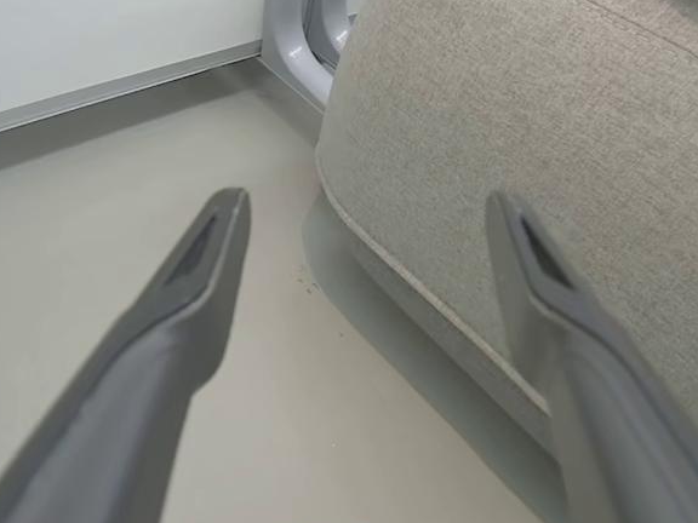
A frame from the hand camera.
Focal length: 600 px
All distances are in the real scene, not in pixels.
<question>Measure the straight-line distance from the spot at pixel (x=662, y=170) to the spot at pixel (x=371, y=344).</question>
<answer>294 mm</answer>
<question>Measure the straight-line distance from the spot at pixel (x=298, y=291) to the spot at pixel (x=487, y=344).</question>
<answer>190 mm</answer>
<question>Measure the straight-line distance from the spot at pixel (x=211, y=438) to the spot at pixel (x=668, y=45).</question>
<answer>367 mm</answer>
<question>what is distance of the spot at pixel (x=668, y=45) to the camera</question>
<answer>251 mm</answer>
